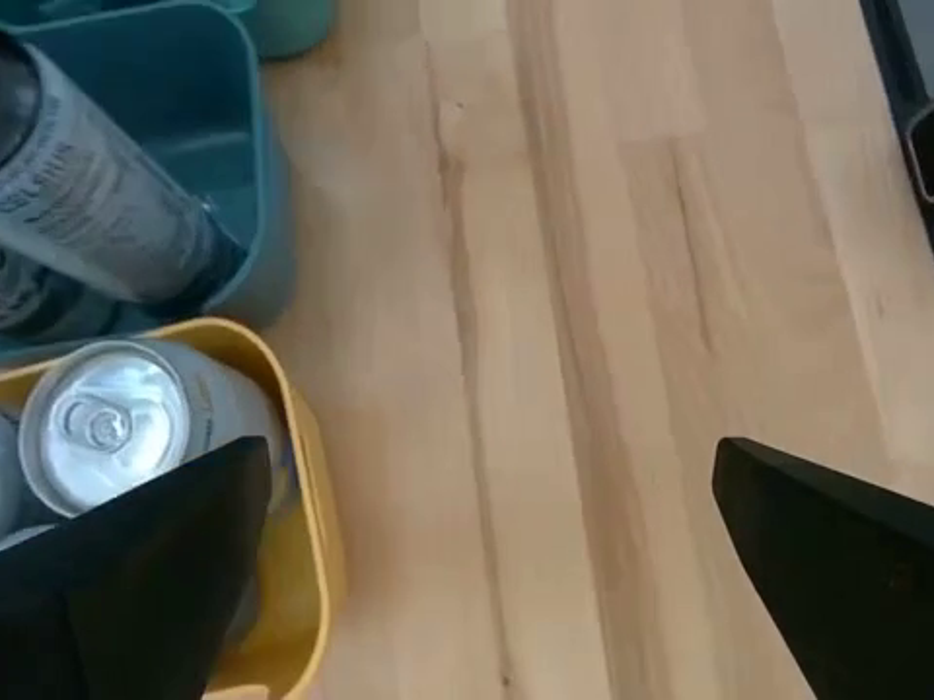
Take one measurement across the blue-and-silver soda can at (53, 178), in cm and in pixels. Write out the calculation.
Real size ≈ 5.3 cm
Endpoints: (17, 247), (93, 105)
Apparent size = √((93 − 17)² + (247 − 105)²) = 161 px
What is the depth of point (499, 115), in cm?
33.6
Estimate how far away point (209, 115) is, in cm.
33.3
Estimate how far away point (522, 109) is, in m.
0.336
